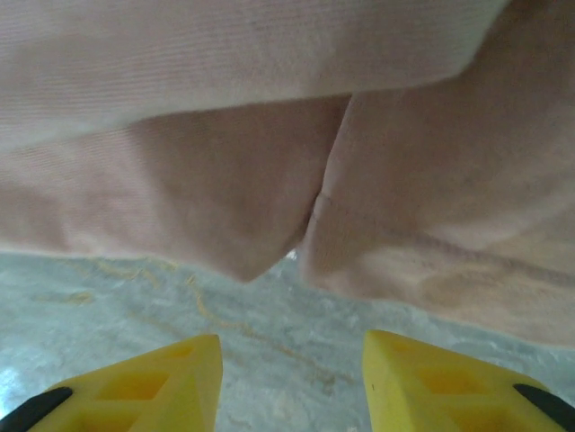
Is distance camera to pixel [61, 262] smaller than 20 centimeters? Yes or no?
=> yes
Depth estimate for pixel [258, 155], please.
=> 8.8 centimeters
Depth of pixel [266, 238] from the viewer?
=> 9.5 centimeters
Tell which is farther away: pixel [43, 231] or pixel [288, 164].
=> pixel [43, 231]
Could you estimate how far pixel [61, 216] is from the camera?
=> 10.9 centimeters
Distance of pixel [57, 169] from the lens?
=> 10.2 centimeters
